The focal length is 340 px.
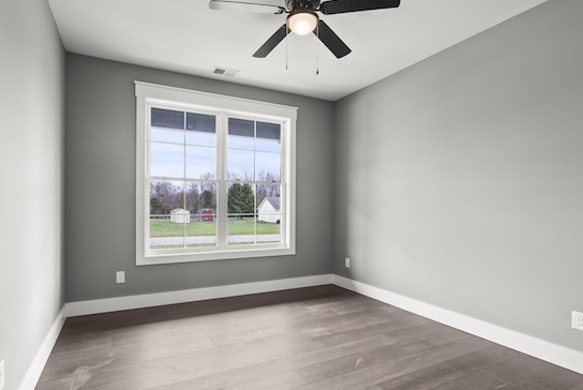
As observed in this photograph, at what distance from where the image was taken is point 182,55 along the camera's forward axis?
3525 mm

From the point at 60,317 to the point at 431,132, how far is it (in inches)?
161

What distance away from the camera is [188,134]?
4.10m

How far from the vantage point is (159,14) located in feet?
9.21

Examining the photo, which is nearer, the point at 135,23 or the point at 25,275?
the point at 25,275

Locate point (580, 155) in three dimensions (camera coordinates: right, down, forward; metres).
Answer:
(2.08, -0.28, 2.55)

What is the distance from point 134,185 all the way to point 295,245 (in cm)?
221

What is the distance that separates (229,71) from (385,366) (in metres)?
3.37

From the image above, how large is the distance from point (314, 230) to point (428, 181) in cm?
179

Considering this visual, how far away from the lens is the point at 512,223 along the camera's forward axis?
9.56ft

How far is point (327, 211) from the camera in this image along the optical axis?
5002 mm

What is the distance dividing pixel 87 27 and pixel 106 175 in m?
1.41

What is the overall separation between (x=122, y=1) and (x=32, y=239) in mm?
1916

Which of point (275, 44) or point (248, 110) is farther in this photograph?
point (248, 110)

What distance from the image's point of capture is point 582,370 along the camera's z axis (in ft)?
7.98

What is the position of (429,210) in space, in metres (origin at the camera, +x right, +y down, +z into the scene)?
(1.45, 0.17, 3.63)

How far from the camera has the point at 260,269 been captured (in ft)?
14.5

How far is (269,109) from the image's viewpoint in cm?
455

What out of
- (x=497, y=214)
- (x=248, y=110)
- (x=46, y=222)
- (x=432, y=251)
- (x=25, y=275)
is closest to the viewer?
(x=25, y=275)

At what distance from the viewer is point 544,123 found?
9.00ft

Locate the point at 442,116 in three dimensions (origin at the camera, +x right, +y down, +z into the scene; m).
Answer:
(1.52, -0.79, 3.53)

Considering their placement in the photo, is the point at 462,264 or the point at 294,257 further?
the point at 294,257

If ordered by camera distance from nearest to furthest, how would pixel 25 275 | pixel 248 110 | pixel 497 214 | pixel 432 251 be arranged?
pixel 25 275 < pixel 497 214 < pixel 432 251 < pixel 248 110
